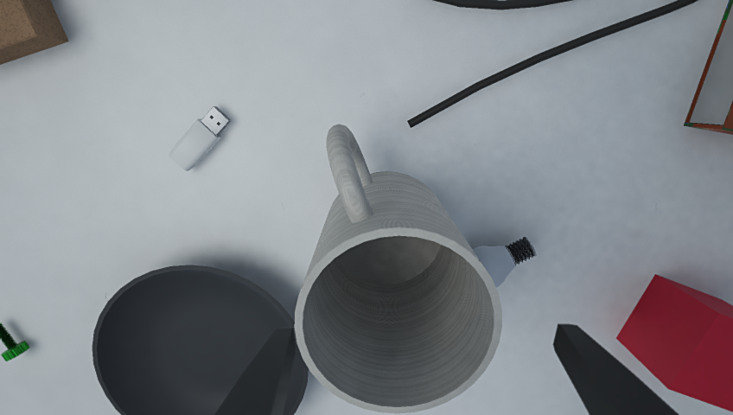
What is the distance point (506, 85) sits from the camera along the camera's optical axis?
0.789 ft

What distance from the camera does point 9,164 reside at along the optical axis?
255mm

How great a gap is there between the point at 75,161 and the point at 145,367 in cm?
14.3

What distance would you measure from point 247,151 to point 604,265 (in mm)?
240

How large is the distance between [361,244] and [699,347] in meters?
0.20

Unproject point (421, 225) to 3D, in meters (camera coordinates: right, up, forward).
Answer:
(0.020, -0.006, 0.149)

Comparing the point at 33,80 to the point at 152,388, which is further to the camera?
the point at 152,388

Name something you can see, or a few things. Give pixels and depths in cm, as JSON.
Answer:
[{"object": "plug", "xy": [199, 139], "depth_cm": 24.2}, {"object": "bulb", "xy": [504, 258], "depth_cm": 24.5}, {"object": "bolt", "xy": [11, 345], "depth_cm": 27.8}, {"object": "mug", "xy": [393, 293], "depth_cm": 25.6}, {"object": "bowl", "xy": [186, 341], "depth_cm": 28.1}, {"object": "cube", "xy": [684, 341], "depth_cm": 23.4}]

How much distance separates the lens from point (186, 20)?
0.763ft

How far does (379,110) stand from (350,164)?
9.7 cm

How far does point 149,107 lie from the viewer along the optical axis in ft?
0.81

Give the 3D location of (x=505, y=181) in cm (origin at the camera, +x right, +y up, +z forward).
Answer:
(8.6, 1.6, 25.5)

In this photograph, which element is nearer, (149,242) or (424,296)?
(424,296)

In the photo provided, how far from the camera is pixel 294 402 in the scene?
269mm

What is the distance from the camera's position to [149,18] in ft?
0.76

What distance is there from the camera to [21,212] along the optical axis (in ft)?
0.86

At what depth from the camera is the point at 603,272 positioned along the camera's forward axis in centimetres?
27.0

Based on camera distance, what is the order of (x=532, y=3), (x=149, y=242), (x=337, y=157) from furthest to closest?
1. (x=149, y=242)
2. (x=532, y=3)
3. (x=337, y=157)
